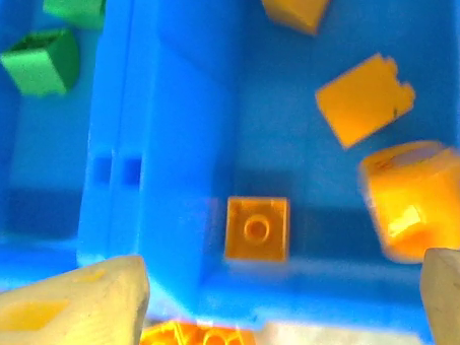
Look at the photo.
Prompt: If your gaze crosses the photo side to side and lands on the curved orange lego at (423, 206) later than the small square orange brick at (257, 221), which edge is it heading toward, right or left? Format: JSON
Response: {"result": "right"}

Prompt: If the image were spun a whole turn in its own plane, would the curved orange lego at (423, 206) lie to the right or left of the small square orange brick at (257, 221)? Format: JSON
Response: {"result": "right"}

